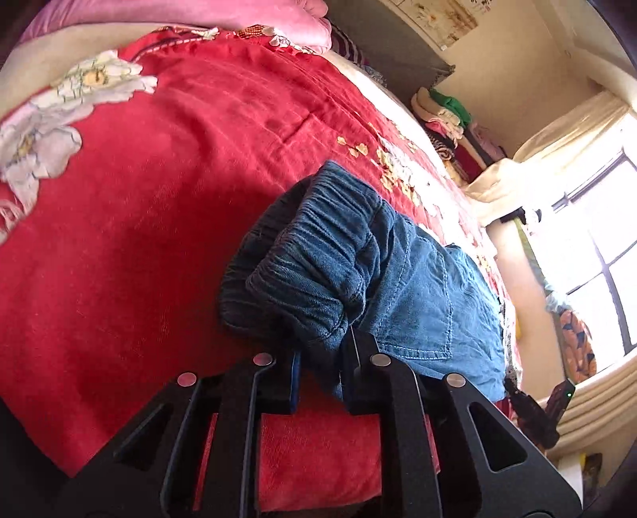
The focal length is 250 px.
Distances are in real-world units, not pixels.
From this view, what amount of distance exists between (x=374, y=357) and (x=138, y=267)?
0.324 ft

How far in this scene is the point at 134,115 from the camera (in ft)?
0.339

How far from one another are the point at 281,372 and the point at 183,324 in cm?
4.7

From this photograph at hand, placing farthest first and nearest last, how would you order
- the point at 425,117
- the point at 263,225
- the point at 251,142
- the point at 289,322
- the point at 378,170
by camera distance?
the point at 425,117
the point at 378,170
the point at 251,142
the point at 263,225
the point at 289,322

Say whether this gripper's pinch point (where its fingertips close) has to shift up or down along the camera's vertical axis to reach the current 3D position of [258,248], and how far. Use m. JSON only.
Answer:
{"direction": "up", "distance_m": 0.037}

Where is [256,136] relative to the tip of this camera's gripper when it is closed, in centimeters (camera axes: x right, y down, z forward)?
(-4.8, -12.7, 4.3)

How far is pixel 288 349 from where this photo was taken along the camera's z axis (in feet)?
0.279

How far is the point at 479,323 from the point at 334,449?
0.233 metres

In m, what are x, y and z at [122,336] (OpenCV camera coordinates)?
(-0.075, 0.032, 0.068)

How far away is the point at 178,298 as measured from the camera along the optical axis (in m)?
0.091

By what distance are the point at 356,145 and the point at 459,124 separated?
1.775 metres

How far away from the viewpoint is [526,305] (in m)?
1.239

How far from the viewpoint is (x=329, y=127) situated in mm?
276

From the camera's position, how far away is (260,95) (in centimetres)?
21.0

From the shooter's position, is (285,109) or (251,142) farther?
(285,109)

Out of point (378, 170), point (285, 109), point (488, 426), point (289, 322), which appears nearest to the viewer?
point (488, 426)

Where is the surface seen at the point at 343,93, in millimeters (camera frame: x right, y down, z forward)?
(51, -321, 415)

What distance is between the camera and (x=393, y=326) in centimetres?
12.4

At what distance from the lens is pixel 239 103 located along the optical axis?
0.186 meters

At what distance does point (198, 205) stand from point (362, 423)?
0.158 meters

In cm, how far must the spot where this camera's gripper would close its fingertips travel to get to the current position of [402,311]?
4.9

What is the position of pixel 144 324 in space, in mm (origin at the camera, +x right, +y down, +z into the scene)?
(-69, 28, 77)

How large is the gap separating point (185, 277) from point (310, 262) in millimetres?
56

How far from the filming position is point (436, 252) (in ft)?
0.684

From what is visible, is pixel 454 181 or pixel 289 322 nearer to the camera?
pixel 289 322

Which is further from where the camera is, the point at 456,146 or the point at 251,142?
the point at 456,146

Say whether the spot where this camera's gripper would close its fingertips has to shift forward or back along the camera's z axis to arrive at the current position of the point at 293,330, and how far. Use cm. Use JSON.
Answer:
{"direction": "back", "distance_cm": 4.0}
